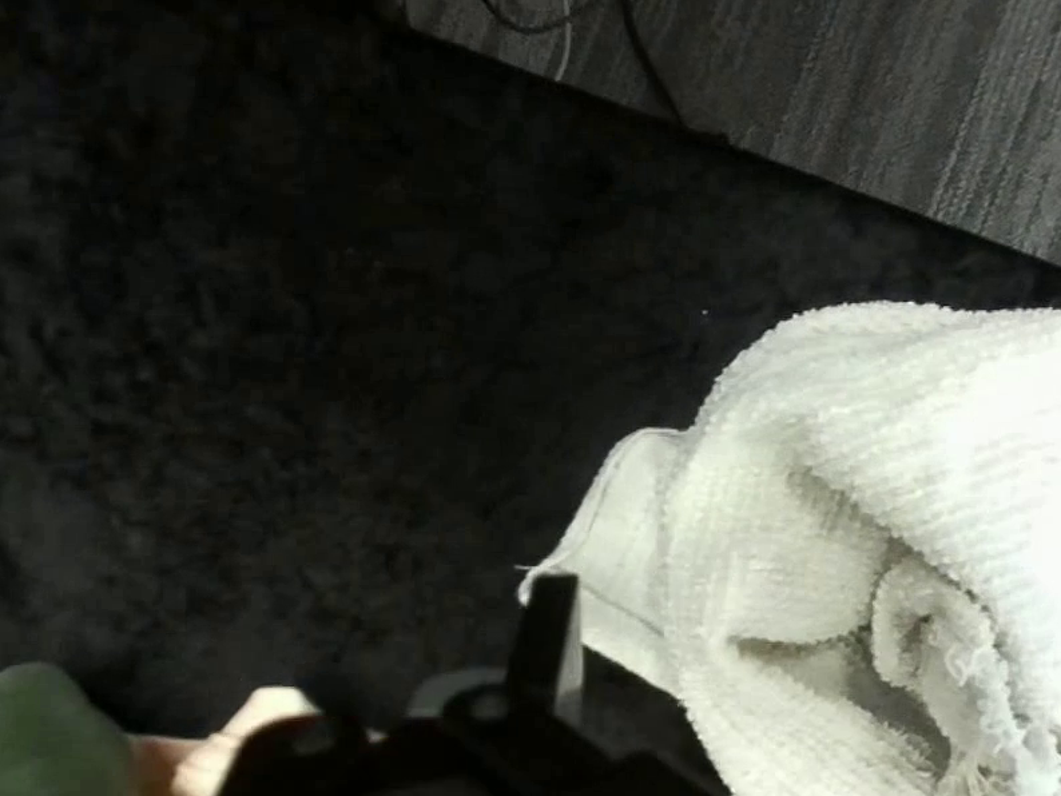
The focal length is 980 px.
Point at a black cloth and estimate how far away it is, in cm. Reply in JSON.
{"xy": [267, 281], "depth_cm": 28.9}
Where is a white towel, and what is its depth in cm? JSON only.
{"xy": [850, 552], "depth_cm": 26.0}
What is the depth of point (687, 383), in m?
0.309
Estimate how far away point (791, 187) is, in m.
0.308
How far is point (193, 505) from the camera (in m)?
0.289
